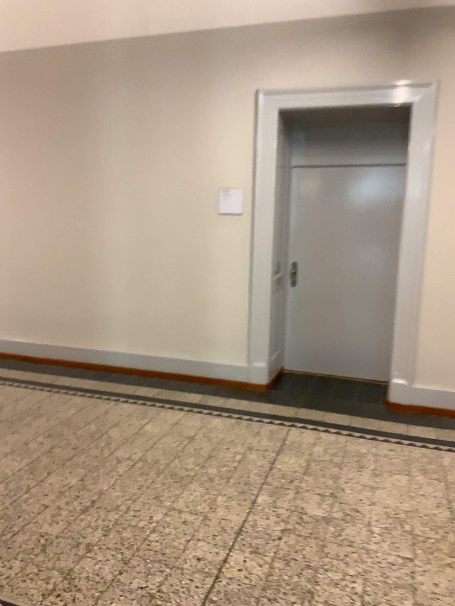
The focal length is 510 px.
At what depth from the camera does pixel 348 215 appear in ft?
15.2

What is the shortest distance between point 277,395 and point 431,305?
143cm

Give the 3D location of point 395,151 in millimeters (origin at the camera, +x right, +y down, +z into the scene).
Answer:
(1469, -1259, 4410)

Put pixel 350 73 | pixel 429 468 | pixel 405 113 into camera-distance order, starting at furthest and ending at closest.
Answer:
1. pixel 405 113
2. pixel 350 73
3. pixel 429 468

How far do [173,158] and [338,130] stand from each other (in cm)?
149

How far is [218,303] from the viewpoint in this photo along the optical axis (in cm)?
451

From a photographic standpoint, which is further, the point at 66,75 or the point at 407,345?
the point at 66,75

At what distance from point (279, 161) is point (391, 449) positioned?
2368 millimetres

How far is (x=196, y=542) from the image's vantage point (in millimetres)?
2363

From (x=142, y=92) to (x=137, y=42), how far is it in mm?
418

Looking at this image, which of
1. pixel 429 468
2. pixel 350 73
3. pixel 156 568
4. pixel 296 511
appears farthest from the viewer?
pixel 350 73

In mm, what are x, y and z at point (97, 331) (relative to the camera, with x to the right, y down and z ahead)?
(-1262, 342, 4953)

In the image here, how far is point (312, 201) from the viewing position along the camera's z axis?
4711 millimetres

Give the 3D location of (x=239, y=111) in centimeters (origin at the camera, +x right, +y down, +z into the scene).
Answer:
(11, -153, 418)

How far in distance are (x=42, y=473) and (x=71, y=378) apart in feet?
5.31

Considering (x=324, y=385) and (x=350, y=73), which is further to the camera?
(x=324, y=385)

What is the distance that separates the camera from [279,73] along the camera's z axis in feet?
13.3

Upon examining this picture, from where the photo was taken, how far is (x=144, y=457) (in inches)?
124

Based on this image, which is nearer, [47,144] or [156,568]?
[156,568]

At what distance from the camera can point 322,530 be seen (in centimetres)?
246

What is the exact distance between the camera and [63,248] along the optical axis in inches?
194

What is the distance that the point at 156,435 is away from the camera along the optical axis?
345cm

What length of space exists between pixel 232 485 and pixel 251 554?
1.89 ft
